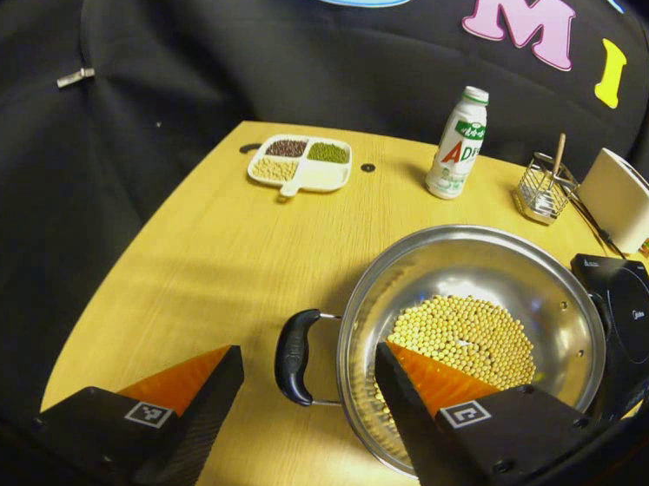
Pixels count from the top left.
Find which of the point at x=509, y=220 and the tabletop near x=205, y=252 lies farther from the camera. The point at x=509, y=220.
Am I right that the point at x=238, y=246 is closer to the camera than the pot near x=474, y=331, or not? No.
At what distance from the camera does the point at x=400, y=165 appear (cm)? 49.6 centimeters.
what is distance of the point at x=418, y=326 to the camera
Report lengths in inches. 10.4 inches.
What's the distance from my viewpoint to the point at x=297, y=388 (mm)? 151 millimeters.
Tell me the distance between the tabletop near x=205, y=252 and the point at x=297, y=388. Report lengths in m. 0.220 meters.
